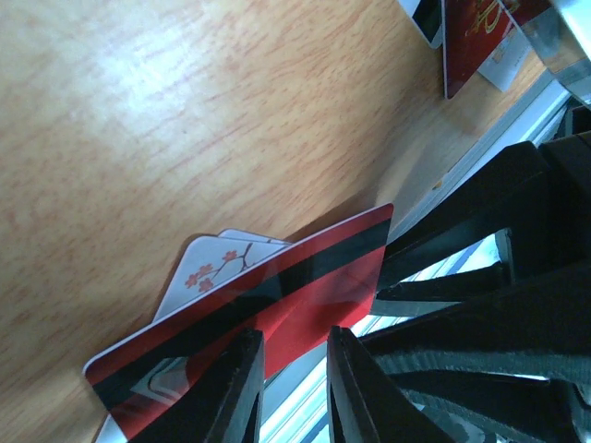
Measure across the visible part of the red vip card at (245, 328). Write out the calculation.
Physical size ≈ 8.6 cm
Edge pixels: (107, 407), (383, 251)
Size in pixels = sqrt((383 - 107)^2 + (407 - 251)^2) = 317 px
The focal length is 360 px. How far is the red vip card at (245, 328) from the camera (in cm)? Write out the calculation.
Depth = focal length * physical size / size in pixels = 360 * 8.6 / 317 = 9.8 cm
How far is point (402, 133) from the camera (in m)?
0.102
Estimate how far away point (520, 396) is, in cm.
10.5
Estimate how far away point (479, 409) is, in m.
0.101
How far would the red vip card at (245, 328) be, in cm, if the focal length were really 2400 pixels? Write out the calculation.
Depth = focal length * physical size / size in pixels = 2400 * 8.6 / 317 = 65.1 cm
